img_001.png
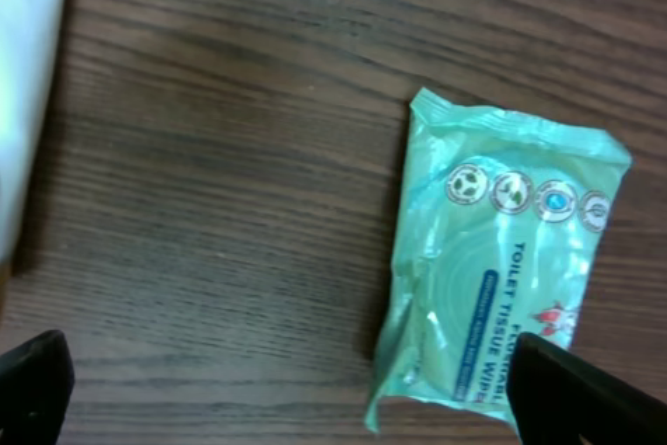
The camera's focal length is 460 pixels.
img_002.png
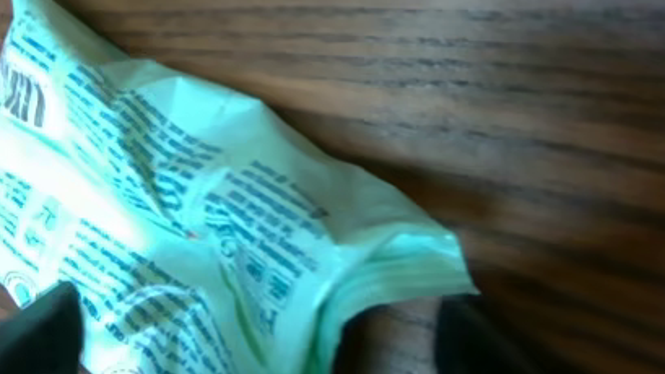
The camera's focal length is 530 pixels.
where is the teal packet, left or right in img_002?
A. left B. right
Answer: A. left
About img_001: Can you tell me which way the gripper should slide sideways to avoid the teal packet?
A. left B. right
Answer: A. left
